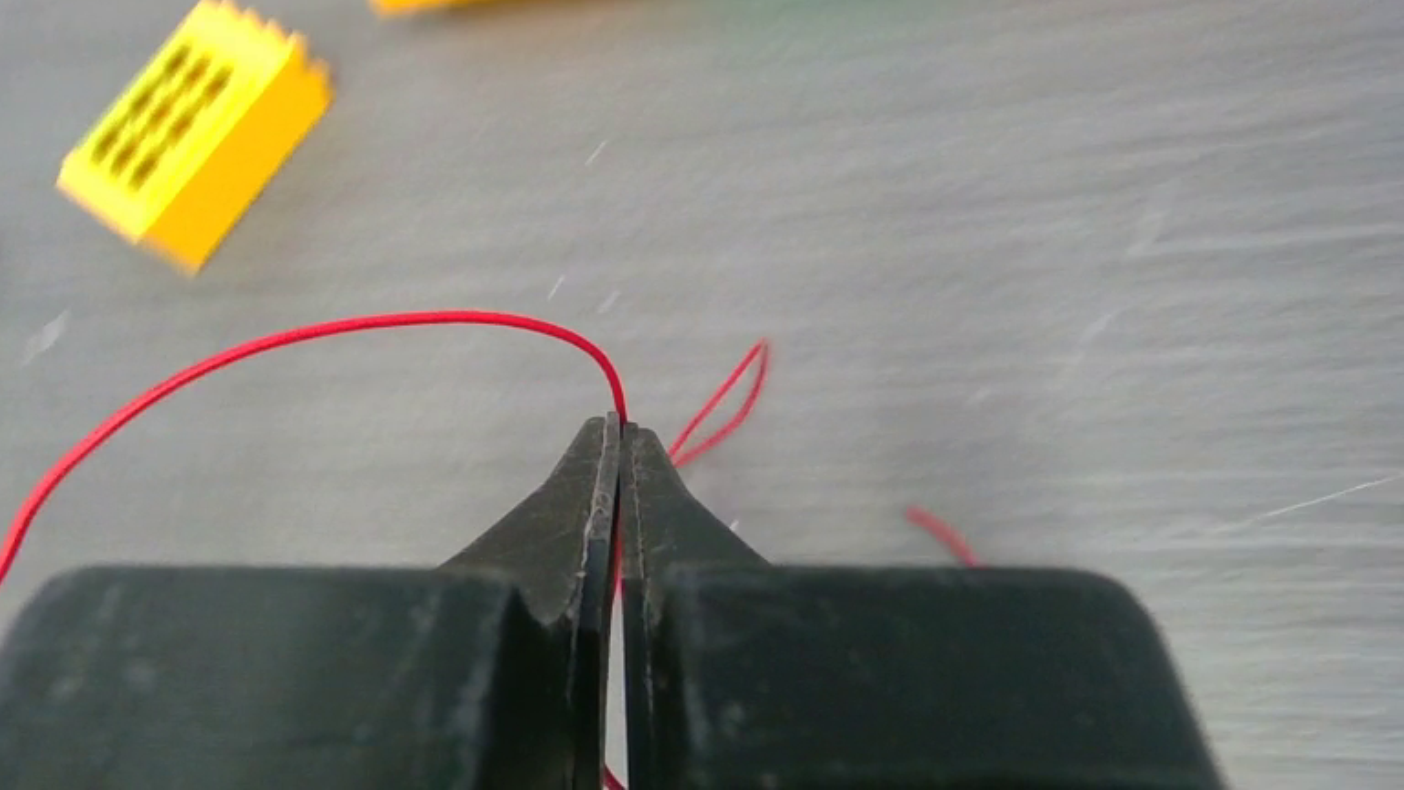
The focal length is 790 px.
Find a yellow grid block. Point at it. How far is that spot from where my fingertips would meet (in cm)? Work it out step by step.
Where the fingertips would meet: at (617, 443), depth ≈ 14.9 cm
Yellow grid block: at (169, 169), depth ≈ 31.2 cm
Forward = object depth − fingertip depth = 31.2 − 14.9 = 16.3 cm
Right of the fingertips ≈ -18.2 cm
Down from the fingertips ≈ -9.0 cm
Total distance = √(forward² + right² + down²) = √(16.3² + (-18.2)² + (-9.0)²) = 26.0 cm
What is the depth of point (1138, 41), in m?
0.270
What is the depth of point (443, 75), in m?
0.340
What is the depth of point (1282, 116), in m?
0.250
